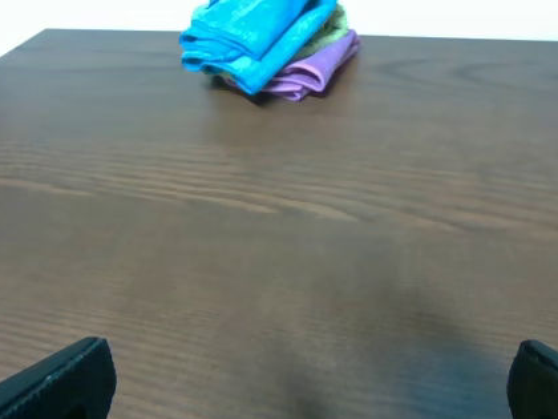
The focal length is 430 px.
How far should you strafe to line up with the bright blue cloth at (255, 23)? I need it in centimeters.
Left by 4.9 centimeters.

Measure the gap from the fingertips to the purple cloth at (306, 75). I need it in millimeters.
About 386 millimeters.

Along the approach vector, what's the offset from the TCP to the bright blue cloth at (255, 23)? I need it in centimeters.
About 36.6 centimeters.

